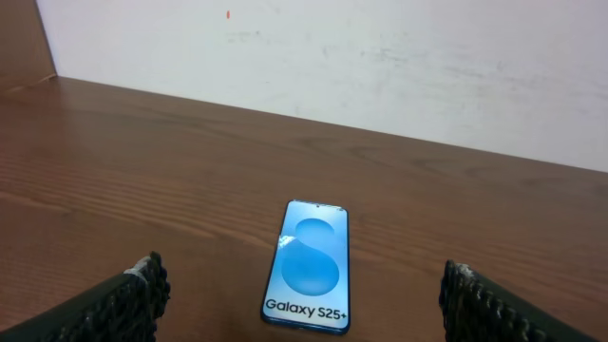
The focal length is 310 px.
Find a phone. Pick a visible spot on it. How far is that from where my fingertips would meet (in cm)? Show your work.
Where the fingertips would meet: pixel (303, 280), depth: about 9.5 cm
Phone: pixel (307, 297), depth: about 26.8 cm
Forward = object depth - fingertip depth = 26.8 - 9.5 = 17.3 cm
Right of the fingertips: about 0.2 cm
Down from the fingertips: about 7.6 cm
Total distance = sqrt(forward^2 + right^2 + down^2) = sqrt(17.3^2 + 0.2^2 + 7.6^2) = 18.9 cm
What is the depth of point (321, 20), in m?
0.519
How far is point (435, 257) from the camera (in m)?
0.342
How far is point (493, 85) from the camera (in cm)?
55.0
